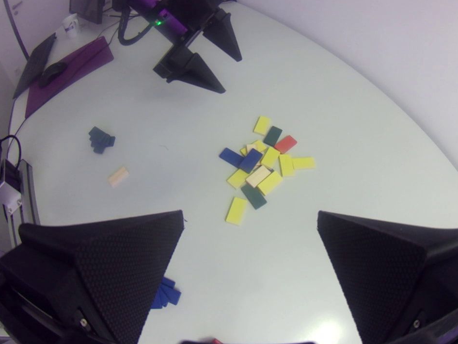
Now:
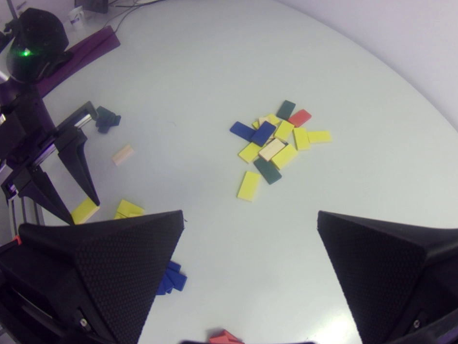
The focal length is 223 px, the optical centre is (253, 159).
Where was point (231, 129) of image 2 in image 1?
[221, 155]
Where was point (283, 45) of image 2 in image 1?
[272, 67]
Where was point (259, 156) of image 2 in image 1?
[246, 183]
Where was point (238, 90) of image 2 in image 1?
[228, 114]
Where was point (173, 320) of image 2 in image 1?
[169, 330]
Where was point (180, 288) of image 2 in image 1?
[175, 303]
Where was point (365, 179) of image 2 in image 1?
[345, 203]
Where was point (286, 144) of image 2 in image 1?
[271, 171]
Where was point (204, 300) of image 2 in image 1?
[196, 312]
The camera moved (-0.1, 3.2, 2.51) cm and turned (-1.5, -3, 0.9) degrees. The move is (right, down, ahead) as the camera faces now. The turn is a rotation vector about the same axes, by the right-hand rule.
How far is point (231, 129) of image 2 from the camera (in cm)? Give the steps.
Same point in image 1: (221, 155)
Lens distortion: small
With the camera's turn undone = (221, 155) rotated by (1.5, 3, -0.9) degrees = (233, 150)
Shift in y = 150 − 129 = 21 px
Pixels from centre = 150 − 159 = -9 px
Depth = (focal length × move down − pixels from centre × move ahead) ÷ shift = (223 × 3.2 − (-9) × 2.51) ÷ 21 = (713.6 − (-22.59)) ÷ 21 = 736.19 ÷ 21 = 35.1 cm
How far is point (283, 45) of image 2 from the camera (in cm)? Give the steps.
Same point in image 1: (272, 67)
Lens distortion: too large to triangulate
Estimated depth ≈ 49.4 cm
